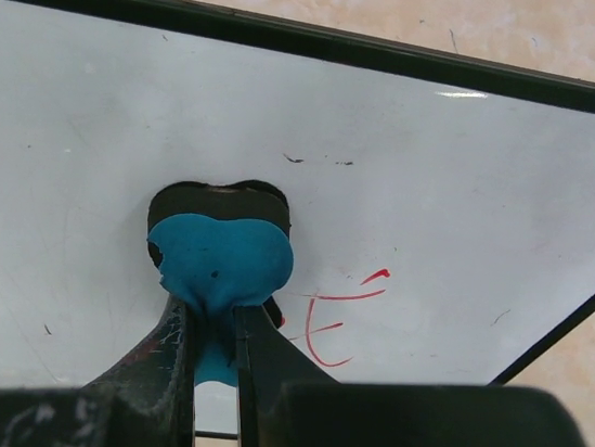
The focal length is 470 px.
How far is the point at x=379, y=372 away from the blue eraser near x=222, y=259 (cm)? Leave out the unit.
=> 10.1
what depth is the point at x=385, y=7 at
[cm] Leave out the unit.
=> 33.1
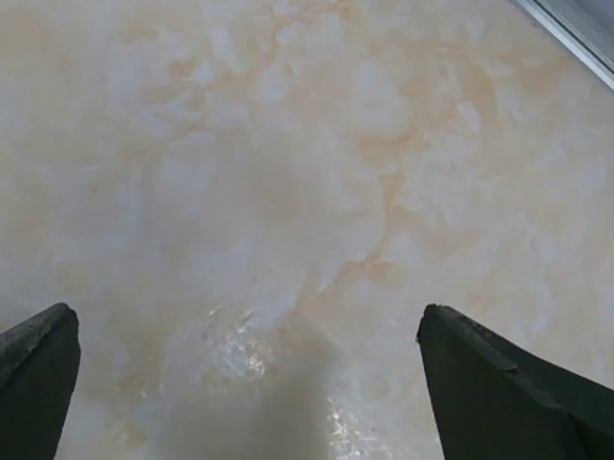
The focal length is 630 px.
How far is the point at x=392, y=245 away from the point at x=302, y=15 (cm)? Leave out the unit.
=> 8.8
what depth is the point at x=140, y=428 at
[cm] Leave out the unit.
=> 17.5
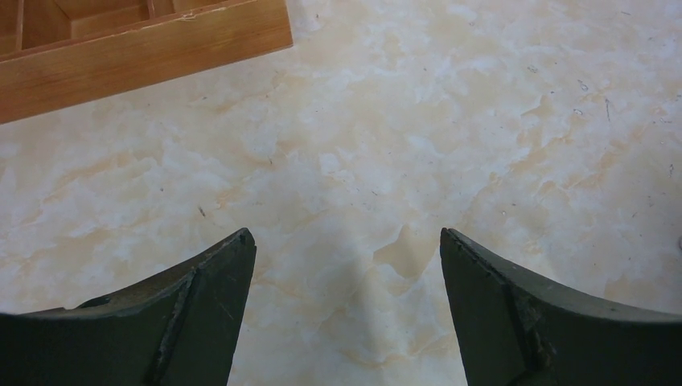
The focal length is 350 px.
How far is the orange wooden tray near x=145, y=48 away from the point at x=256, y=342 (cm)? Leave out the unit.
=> 20.9
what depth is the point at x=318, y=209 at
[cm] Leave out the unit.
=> 22.6
